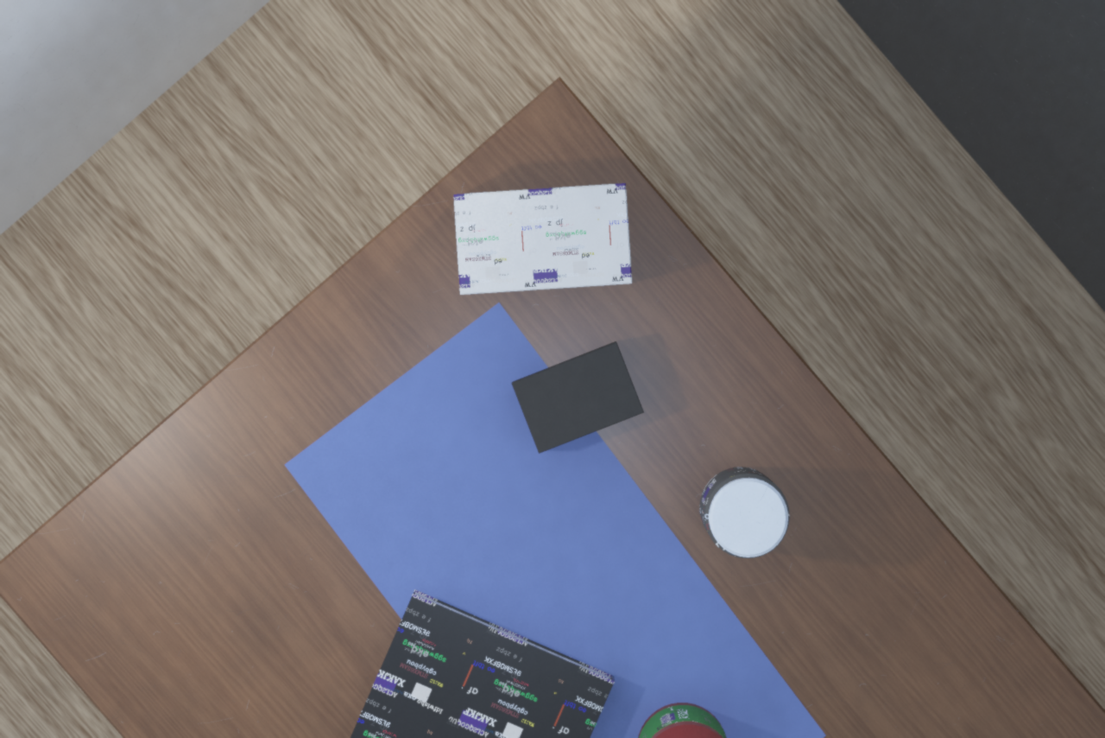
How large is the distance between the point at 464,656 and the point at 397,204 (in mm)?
928

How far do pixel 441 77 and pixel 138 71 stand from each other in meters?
0.357

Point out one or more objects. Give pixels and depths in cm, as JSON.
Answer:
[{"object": "jar", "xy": [744, 512], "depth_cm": 217.0}]

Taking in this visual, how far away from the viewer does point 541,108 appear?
2.274m

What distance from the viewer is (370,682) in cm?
228.6

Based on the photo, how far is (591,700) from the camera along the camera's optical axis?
2.252 m

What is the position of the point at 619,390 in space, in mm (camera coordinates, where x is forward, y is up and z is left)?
(2236, -15, -49)

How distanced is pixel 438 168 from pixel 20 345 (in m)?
0.460

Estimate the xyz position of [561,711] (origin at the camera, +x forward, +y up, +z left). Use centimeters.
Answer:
(225.3, -25.2, -0.7)

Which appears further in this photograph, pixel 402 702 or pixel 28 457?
pixel 28 457

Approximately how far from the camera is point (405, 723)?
2253 mm

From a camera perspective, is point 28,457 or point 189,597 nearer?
point 189,597

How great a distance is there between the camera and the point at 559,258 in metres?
2.204

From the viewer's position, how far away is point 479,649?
2252 millimetres

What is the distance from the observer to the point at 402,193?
3.095 m

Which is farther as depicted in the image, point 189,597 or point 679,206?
point 679,206

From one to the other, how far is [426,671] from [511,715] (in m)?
0.070

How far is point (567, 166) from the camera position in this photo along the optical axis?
7.465ft
